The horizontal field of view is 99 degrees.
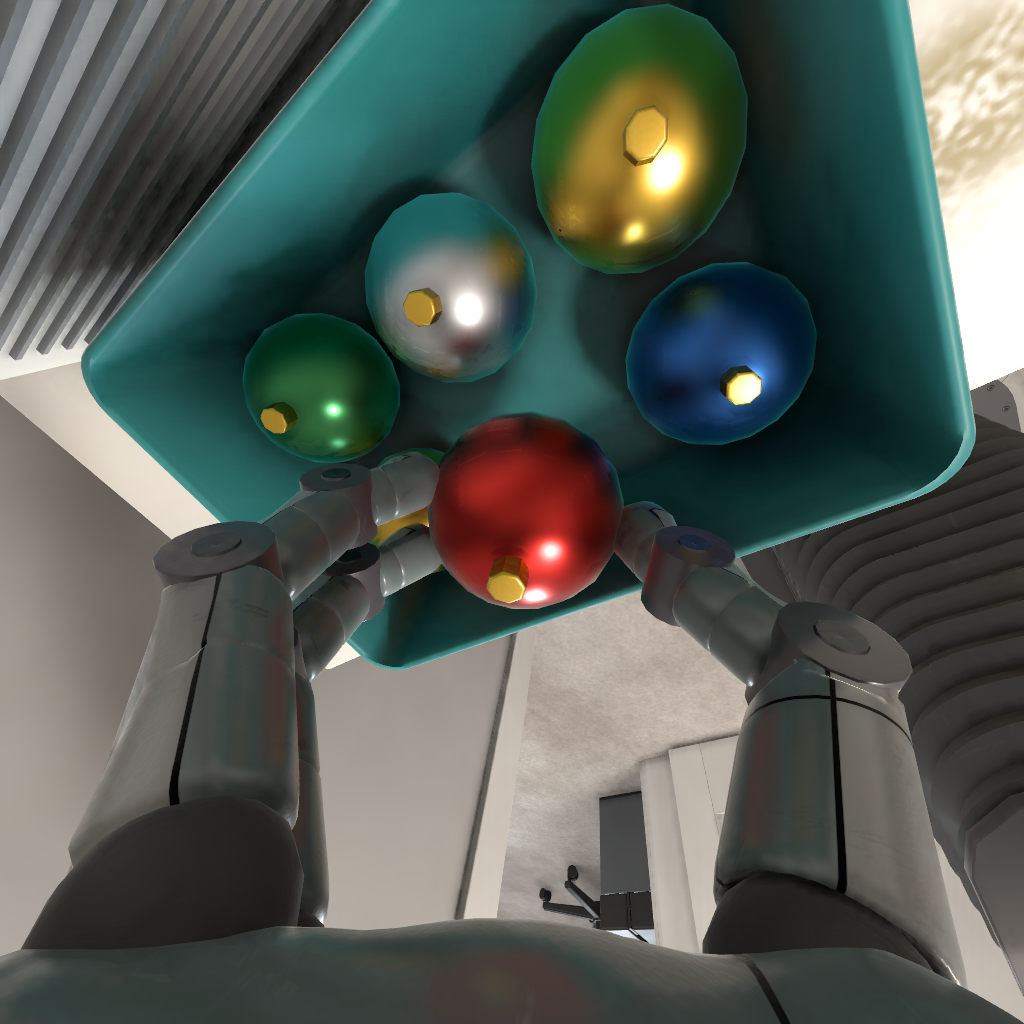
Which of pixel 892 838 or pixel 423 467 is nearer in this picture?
pixel 892 838

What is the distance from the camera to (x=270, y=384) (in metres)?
0.153

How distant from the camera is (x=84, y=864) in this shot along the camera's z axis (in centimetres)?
3.4

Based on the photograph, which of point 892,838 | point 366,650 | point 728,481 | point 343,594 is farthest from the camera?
point 366,650

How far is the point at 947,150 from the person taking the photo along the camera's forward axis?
13.8 cm

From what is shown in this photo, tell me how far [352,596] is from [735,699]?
5.359 feet

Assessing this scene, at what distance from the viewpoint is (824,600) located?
530mm

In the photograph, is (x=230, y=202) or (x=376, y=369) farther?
(x=376, y=369)

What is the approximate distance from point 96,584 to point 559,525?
572mm

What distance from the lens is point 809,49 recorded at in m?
0.094

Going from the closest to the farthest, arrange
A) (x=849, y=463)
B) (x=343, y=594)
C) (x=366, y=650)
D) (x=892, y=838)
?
(x=892, y=838) → (x=343, y=594) → (x=849, y=463) → (x=366, y=650)

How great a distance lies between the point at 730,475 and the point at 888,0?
11.7cm

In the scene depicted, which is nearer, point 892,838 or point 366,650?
point 892,838

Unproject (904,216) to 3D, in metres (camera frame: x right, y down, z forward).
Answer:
(0.083, -0.063, 0.092)

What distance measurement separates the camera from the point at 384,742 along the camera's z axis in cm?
65.2

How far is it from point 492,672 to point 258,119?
3.076ft

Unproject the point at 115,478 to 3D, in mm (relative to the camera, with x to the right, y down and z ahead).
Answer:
(-245, -21, 267)

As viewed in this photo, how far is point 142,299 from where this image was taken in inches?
4.82

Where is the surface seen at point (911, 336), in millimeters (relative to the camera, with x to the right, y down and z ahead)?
(99, -44, 107)

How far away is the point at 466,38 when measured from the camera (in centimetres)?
10.3

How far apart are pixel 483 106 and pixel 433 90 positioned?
3.0 cm

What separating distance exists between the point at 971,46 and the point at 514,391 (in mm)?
171

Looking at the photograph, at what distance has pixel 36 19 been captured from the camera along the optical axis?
0.259 feet
